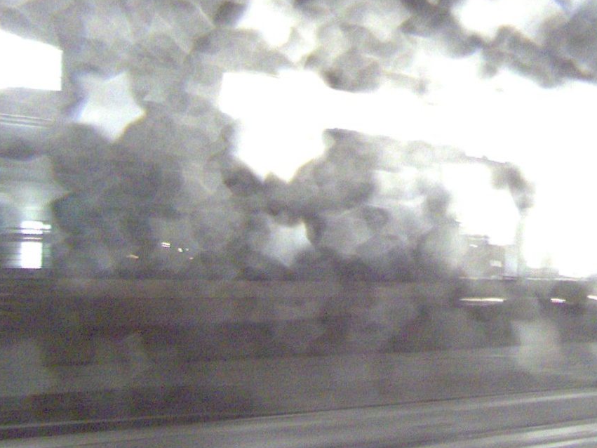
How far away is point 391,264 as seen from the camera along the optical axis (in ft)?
71.7

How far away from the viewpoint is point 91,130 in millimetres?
18653

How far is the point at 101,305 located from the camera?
18659 mm

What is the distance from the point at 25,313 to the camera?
1802 centimetres

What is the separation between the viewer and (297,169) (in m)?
20.7

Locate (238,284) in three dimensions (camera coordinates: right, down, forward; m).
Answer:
(-1.64, 1.67, 19.95)

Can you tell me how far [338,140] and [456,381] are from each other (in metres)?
12.3

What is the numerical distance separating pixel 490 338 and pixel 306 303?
6.66m

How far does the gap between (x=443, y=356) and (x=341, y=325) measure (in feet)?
12.4

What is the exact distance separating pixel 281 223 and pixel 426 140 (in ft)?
18.1

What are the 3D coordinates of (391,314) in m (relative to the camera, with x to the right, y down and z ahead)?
(2.33, 2.15, 16.99)

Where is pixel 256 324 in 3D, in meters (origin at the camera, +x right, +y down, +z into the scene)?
(-0.92, 2.23, 16.05)

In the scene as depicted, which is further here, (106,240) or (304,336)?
(106,240)

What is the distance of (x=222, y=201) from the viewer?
20.0 m

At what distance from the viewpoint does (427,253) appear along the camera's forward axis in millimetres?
22430

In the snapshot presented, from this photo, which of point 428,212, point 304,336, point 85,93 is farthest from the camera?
point 428,212

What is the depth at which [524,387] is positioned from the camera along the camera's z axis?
30.6 ft

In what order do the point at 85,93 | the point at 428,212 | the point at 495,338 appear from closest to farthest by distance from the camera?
the point at 495,338
the point at 85,93
the point at 428,212

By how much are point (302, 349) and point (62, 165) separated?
335 inches

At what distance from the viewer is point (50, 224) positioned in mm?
18340

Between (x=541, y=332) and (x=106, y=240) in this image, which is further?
(x=106, y=240)

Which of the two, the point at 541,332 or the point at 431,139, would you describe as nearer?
the point at 541,332

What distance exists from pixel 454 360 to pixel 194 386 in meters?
5.11
